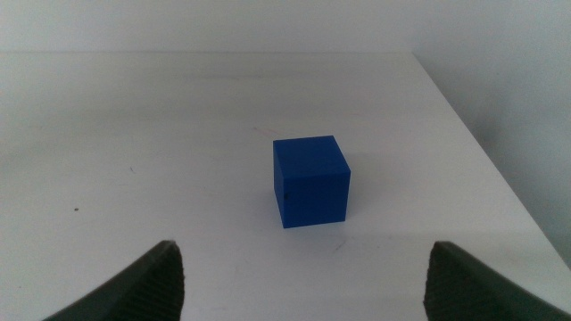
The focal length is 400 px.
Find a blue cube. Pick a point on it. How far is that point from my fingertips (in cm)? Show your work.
Where the fingertips would meet: at (304, 271), depth: about 11.9 cm
Blue cube: at (312, 172), depth: about 28.8 cm
Forward = object depth - fingertip depth = 28.8 - 11.9 = 16.9 cm
Right of the fingertips: about 1.6 cm
Down from the fingertips: about -2.5 cm
Distance = sqrt(forward^2 + right^2 + down^2) = sqrt(16.9^2 + 1.6^2 + (-2.5)^2) = 17.2 cm
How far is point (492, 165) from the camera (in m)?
0.378
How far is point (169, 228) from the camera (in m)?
0.313
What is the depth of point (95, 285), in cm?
26.9
